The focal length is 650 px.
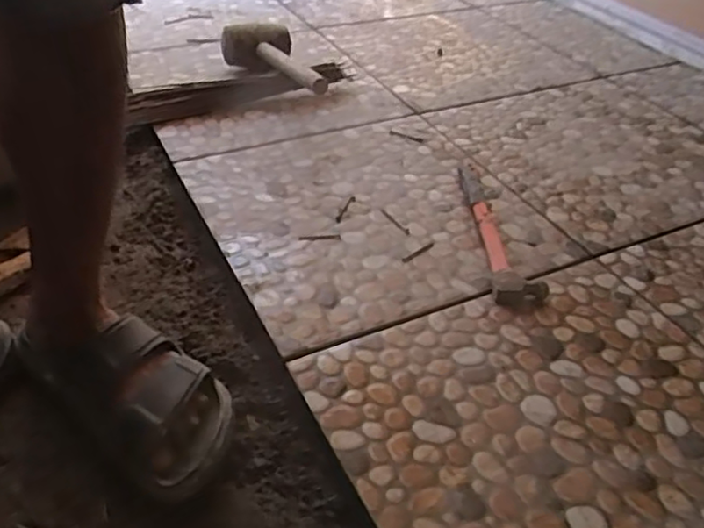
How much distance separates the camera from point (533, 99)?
1098 millimetres

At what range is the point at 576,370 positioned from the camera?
2.079ft

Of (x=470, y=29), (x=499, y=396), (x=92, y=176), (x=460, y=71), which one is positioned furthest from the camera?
(x=470, y=29)

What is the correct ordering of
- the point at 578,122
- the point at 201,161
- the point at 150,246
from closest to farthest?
the point at 150,246, the point at 201,161, the point at 578,122

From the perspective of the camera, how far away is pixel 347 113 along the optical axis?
1035 mm

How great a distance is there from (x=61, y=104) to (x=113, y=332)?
0.200 meters

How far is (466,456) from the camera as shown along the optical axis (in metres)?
0.561

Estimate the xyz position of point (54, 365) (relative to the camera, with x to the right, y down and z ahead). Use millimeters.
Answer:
(-274, 93, 592)

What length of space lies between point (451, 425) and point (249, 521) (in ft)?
0.633

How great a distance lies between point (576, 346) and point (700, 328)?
0.471 ft

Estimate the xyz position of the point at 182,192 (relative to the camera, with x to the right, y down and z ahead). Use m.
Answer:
(-0.230, -0.097, 0.878)

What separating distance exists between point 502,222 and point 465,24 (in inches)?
26.95

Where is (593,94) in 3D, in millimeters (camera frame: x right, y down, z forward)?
(408, -287, 1110)

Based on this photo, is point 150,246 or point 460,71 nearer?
point 150,246

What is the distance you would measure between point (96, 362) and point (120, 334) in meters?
0.033

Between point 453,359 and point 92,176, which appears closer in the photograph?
point 92,176

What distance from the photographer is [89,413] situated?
575 mm

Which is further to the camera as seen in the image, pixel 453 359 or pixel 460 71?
pixel 460 71

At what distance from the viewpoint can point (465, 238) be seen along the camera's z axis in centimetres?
78.8

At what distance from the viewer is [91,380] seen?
0.568 metres

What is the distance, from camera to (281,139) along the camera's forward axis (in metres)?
0.950

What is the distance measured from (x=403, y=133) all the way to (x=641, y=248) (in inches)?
14.77

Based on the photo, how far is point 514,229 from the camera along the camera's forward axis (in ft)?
2.643
